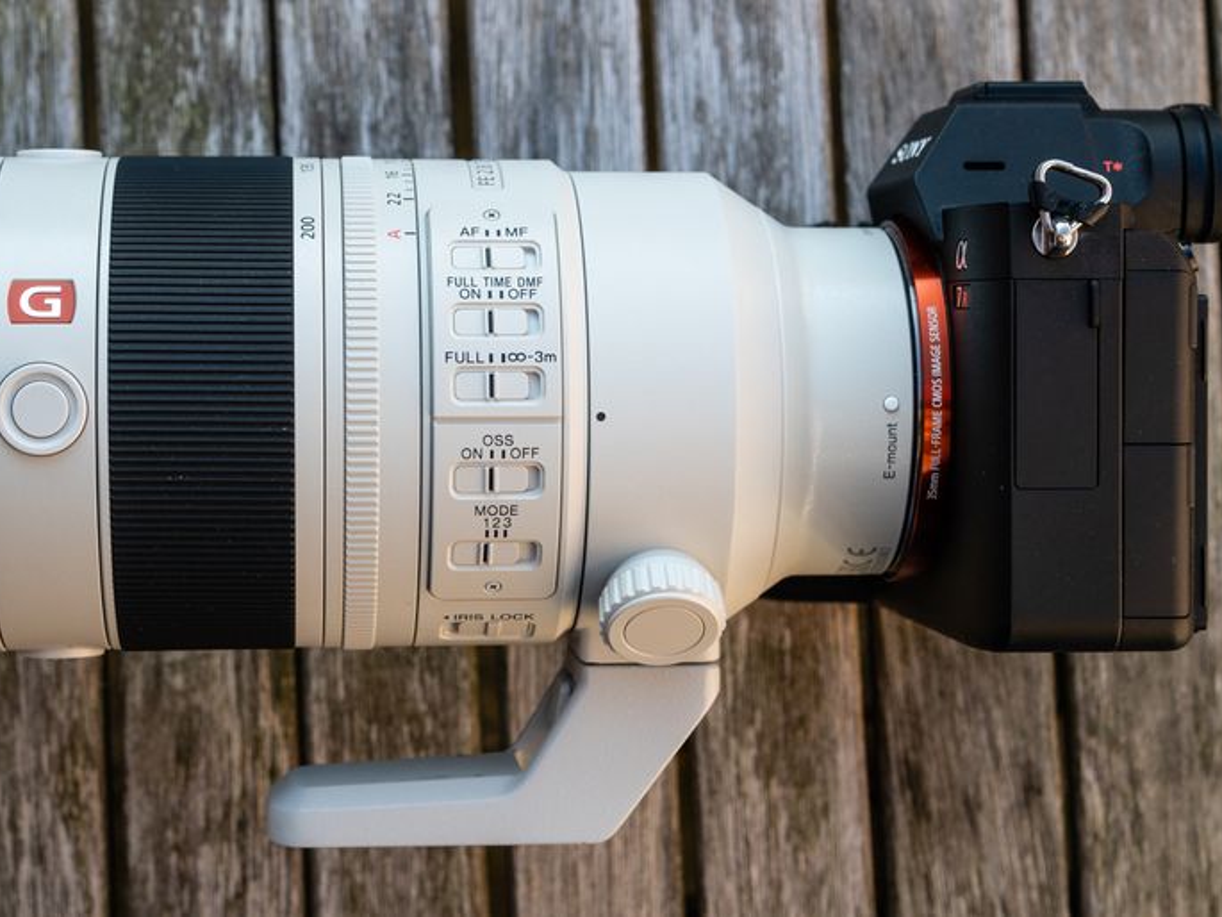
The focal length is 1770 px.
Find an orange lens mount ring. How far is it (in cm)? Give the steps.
Pixel: (926, 409)
Edges: (921, 568), (926, 256)
Size in the image = √((926 − 921)² + (568 − 256)²) = 312 px
Actual size ≈ 5.5 cm
Distance = focal length × actual size / size in the image = 1770 × 5.5 / 312 = 31.2 cm
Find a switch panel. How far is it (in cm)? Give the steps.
Pixel: (493, 407)
Edges: (493, 206), (493, 636)
Size in the image = 636 − 206 = 430 px
Actual size ≈ 7.3 cm
Distance = focal length × actual size / size in the image = 1770 × 7.3 / 430 = 30.0 cm
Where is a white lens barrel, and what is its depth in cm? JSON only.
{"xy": [414, 393], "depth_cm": 29.8}
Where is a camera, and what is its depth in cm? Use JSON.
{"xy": [454, 416], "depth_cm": 29.7}
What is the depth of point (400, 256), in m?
0.303
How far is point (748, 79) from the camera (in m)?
0.402
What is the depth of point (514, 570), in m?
0.308
